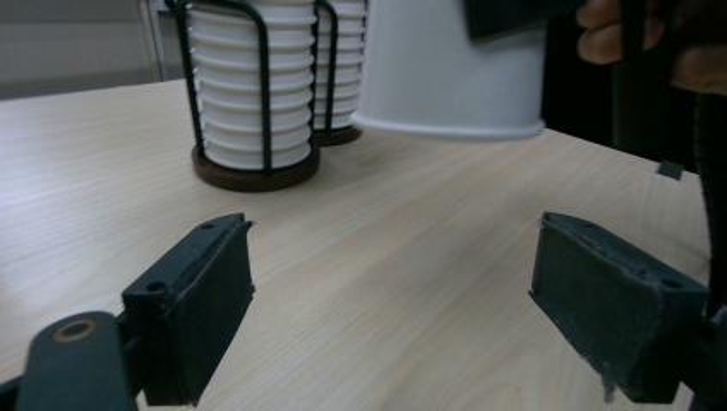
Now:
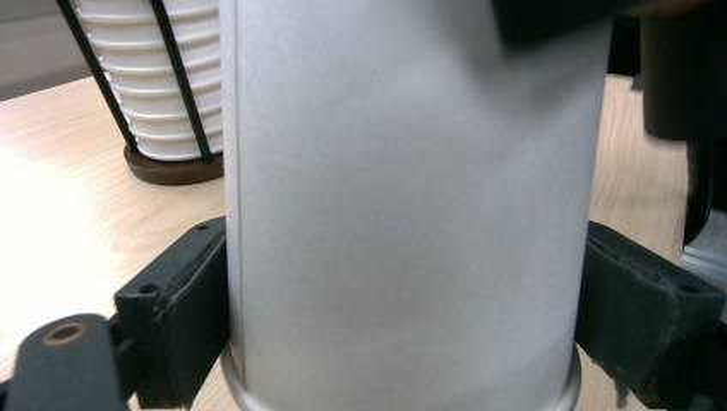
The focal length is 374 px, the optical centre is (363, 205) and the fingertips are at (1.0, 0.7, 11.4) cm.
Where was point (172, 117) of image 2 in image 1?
[246, 130]
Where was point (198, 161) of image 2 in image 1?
[259, 173]
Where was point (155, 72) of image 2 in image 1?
[242, 90]
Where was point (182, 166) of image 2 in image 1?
[244, 175]
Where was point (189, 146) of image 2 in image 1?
[255, 158]
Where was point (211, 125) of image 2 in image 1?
[278, 143]
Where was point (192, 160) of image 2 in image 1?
[254, 171]
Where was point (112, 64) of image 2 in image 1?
[205, 76]
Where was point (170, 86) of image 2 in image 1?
[253, 103]
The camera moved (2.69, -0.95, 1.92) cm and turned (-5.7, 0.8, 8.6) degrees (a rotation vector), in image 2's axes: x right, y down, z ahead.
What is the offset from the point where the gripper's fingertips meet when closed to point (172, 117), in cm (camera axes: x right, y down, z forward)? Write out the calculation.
Match in image 1: (246, 130)
Lens distortion: small
Without the rotation = (246, 130) rotated by (5.7, -0.8, -8.6) degrees = (224, 110)
Parallax in x = 224 - 172 = 52 px
Pixels from centre = 224 - 363 = -139 px
Depth = (focal length * move right - pixels from centre * move ahead) / parallax = (374 * 2.69 - (-139) * 1.92) / 52 = (1006.06 - (-266.88)) / 52 = 1272.94 / 52 = 24.5 cm
Right of the camera: about -12.6 cm
Down from the camera: about -5.9 cm
From the fingertips = (right, down, depth) - fingertips = (-12.6, -5.9, 24.5) - (1.0, 0.7, 11.4) = (-13.6, -6.6, 13.1) cm
Between the fingers? no
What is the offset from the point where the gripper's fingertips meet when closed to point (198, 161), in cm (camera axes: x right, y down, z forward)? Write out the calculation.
Match in image 1: (259, 173)
Lens distortion: small
Without the rotation = (259, 173) rotated by (5.7, -0.8, -8.6) degrees = (246, 152)
Parallax in x = 246 - 198 = 48 px
Pixels from centre = 246 - 363 = -117 px
Depth = (focal length * move right - pixels from centre * move ahead) / parallax = (374 * 2.69 - (-117) * 1.92) / 48 = (1006.06 - (-224.64)) / 48 = 1230.7 / 48 = 25.6 cm
Right of the camera = (x - centre x) * depth / focal length = (198 - 363) * 25.6 / 374 = -11.3 cm
Down from the camera = (y - centre y) * depth / focal length = (161 - 205) * 25.6 / 374 = -3.0 cm
From the fingertips = (right, down, depth) - fingertips = (-11.3, -3.0, 25.6) - (1.0, 0.7, 11.4) = (-12.3, -3.7, 14.2) cm
Between the fingers? no
